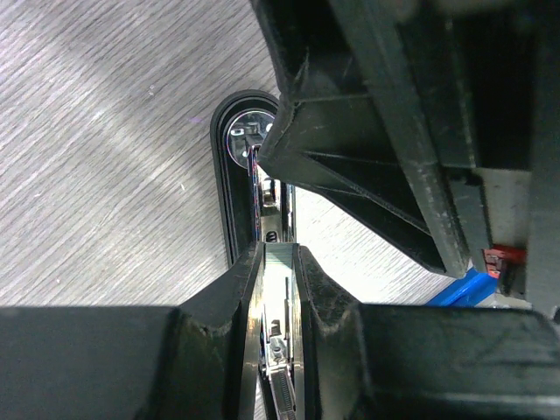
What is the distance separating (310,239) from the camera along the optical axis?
0.674 ft

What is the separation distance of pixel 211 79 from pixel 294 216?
0.250ft

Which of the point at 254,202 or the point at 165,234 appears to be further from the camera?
the point at 165,234

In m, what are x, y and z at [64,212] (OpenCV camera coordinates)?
(-0.104, 0.000, 0.164)

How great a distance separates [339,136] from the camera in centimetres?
8.4

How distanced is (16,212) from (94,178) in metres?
0.039

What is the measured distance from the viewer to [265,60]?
0.166 metres

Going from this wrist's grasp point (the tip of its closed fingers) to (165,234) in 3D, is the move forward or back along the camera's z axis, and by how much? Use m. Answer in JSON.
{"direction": "forward", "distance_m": 0.032}

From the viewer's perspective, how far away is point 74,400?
1.15 inches

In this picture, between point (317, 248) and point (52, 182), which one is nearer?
point (52, 182)

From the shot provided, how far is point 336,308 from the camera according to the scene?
7.9cm

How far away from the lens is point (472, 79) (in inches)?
1.27

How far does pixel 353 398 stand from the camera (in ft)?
0.139

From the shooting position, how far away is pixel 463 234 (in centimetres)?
7.0

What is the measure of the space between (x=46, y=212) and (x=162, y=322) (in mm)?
163

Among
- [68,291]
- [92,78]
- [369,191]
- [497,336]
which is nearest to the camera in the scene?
[497,336]

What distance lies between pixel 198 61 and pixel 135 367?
0.155 meters

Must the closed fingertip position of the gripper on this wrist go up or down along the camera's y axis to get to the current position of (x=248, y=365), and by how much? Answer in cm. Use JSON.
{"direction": "down", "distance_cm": 1.9}

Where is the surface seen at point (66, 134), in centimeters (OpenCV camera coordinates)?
(-9.7, -3.5, 15.4)

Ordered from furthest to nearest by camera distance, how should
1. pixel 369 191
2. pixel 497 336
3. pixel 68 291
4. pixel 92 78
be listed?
1. pixel 68 291
2. pixel 92 78
3. pixel 369 191
4. pixel 497 336

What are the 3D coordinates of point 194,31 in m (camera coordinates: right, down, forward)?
(-0.039, -0.081, 0.154)

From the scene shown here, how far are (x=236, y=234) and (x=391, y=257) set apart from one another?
10.7 cm

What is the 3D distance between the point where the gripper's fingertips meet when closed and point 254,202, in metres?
0.023

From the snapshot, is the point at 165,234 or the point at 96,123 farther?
the point at 165,234

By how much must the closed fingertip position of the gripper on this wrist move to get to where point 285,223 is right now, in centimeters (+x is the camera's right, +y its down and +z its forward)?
(0.5, -1.1, 0.7)

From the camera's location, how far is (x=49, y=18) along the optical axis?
139mm

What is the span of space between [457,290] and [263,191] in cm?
17.5
